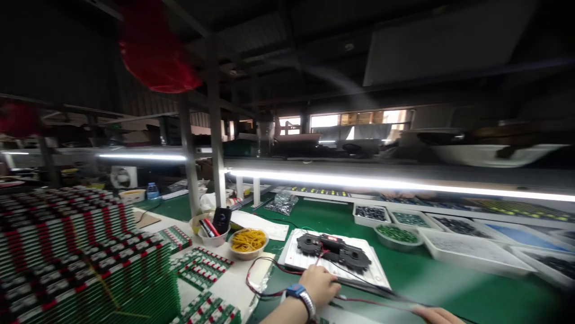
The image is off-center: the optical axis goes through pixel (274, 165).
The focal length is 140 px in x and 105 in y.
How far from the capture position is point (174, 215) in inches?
32.06

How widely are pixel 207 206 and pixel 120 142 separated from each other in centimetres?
77.0

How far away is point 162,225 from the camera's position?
0.678 metres

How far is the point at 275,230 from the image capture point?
0.635m

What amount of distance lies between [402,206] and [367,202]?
0.176 meters

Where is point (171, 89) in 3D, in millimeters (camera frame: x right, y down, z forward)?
(-298, -290, 409)

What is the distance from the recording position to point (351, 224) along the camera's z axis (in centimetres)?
74.6

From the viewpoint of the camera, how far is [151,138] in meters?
0.796

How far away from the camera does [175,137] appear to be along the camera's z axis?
69.7cm

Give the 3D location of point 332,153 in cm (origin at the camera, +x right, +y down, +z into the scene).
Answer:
(18.8, -5.0, 46.0)

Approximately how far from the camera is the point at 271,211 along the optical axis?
0.832 m

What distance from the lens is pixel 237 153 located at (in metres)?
0.595

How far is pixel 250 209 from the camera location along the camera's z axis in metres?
0.877

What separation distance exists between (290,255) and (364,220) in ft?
1.395

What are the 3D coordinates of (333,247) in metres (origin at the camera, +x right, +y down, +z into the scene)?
(0.199, 0.374, 0.482)
